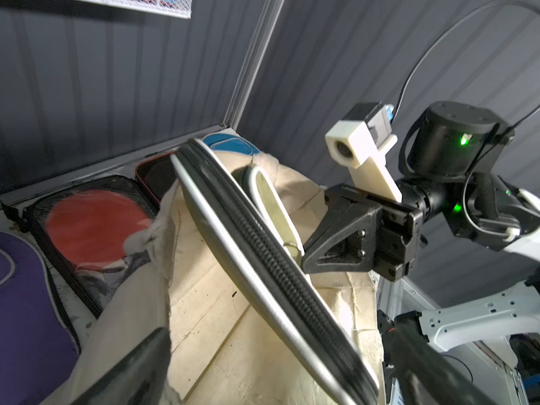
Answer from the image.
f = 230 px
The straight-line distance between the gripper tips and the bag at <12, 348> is 42.9 cm.
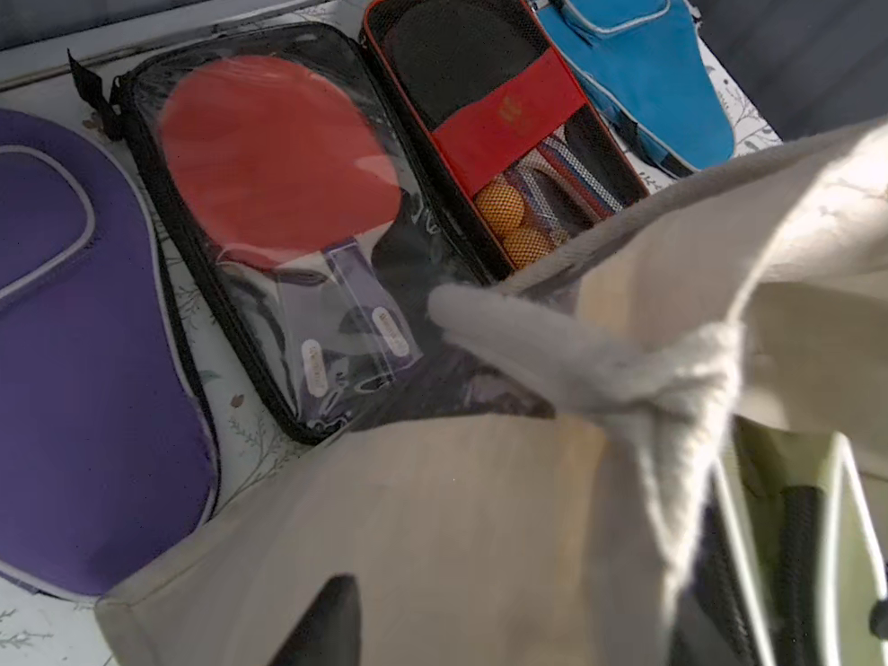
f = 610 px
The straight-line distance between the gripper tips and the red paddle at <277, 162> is 36.7 cm.
